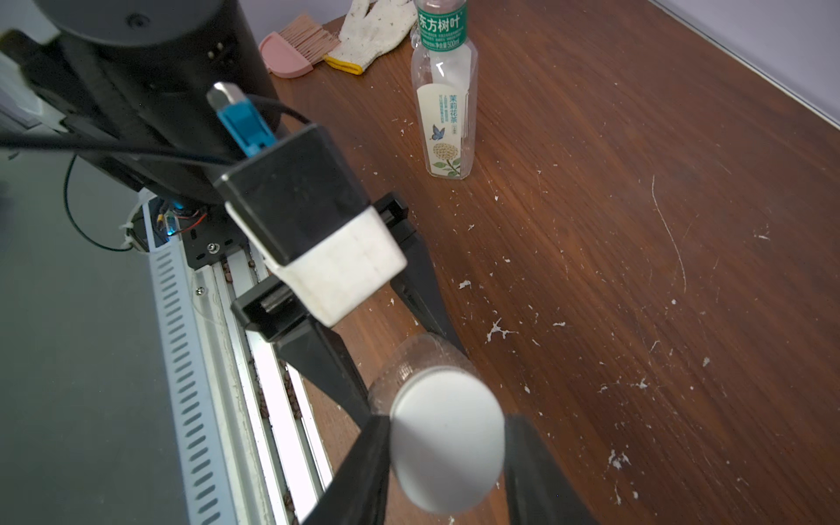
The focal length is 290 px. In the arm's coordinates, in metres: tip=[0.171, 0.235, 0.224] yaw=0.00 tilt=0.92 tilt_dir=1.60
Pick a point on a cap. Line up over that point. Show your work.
Cap: pixel (448, 448)
Where the gripper would land: (436, 431)
Offset right in the picture ≈ 0.004 m
Offset up in the picture ≈ -0.004 m
Picture right, in the arm's axes = (cos(yaw), sin(yaw)) = (cos(0.00), sin(0.00)) = (1.000, 0.000)
Picture up, in the arm's axes = (-sin(yaw), cos(yaw)) = (0.000, 1.000)
Move = offset right * picture right + offset up * picture up = 0.004 * (1.000, 0.000) + (-0.004) * (0.000, 1.000) = (0.004, -0.004) m
New position = tip + move = (0.171, 0.235) + (0.004, -0.004) = (0.175, 0.231) m
Distance to move = sqrt(0.004^2 + (-0.004)^2) = 0.006 m
Lined up already (within 0.02 m)? 0.006 < 0.02, so yes
